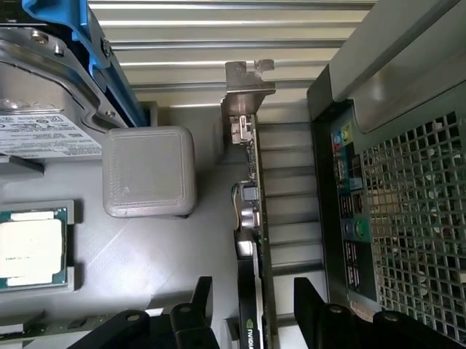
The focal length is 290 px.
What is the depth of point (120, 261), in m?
0.21
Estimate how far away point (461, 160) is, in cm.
11.7
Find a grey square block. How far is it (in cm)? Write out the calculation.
Location: (148, 171)
Edges: (102, 173), (194, 170)
Size in pixels = sqrt((194 - 102)^2 + (173 - 170)^2) = 92 px
True size: about 2.8 cm
Distance from the camera = focal length * true size / size in pixels = 290 * 2.8 / 92 = 8.8 cm
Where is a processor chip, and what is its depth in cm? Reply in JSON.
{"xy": [29, 246], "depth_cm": 19.4}
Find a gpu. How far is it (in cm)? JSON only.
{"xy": [251, 211], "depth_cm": 15.4}
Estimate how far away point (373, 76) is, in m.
0.17
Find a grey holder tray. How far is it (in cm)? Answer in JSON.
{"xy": [71, 279], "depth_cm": 19.7}
